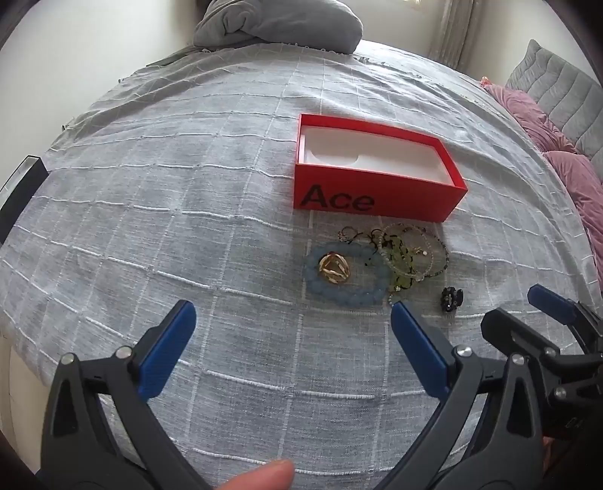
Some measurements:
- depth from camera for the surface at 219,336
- 16.4 centimeters
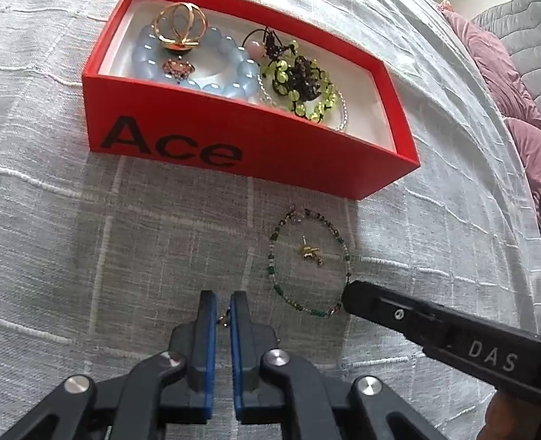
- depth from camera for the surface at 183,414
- 6.3 centimeters
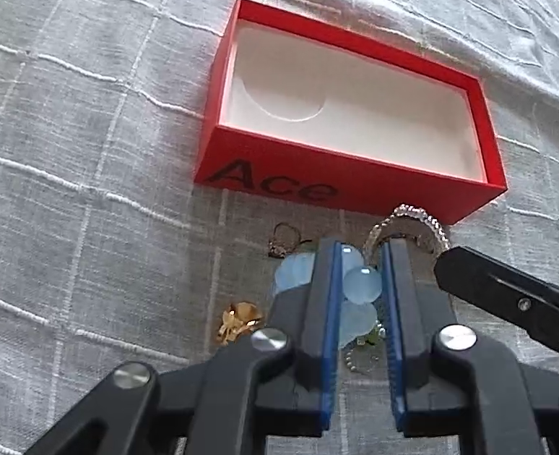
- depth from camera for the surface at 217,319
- 22.2 centimeters
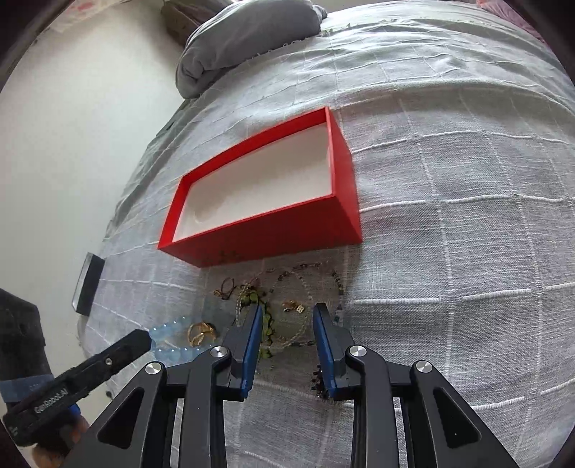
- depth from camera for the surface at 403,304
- 12.1 centimeters
